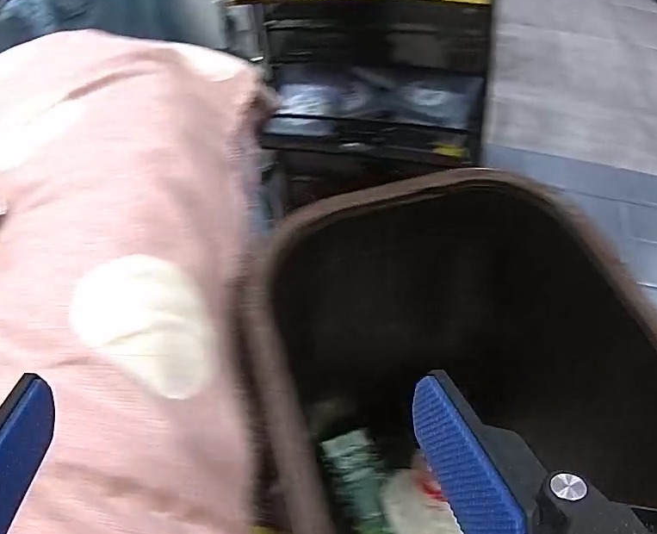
(1) Which object lies further away from the lens, the dark bin at pixel <615, 338> or the spot at pixel <164, 7>?
(a) the dark bin at pixel <615, 338>
(b) the spot at pixel <164, 7>
Solution: b
(2) the spot at pixel <532, 238> or the spot at pixel <554, 67> nearer to camera
(a) the spot at pixel <532, 238>
(b) the spot at pixel <554, 67>
Solution: a
(3) Depth check: is the spot at pixel <90, 186> in front of the spot at pixel <586, 358> from the camera's point of view?
(a) Yes
(b) No
Solution: a
(4) Let me know the depth of the spot at pixel <188, 524>.
(a) 487 mm
(b) 158 mm
(c) 277 mm
Solution: b
(5) So how far away from us is the spot at pixel <336, 444> in this picture?
(a) 237 mm
(b) 475 mm
Solution: b
(6) Between the spot at pixel <336, 444> and the dark bin at pixel <615, 338>, how far is it?
(a) 607 mm
(b) 281 mm
(c) 1313 mm
(d) 130 mm
Solution: b
(7) How far off is the spot at pixel <164, 7> from the spot at pixel <188, 524>?
(a) 618 mm
(b) 2721 mm
(c) 1297 mm
Solution: c
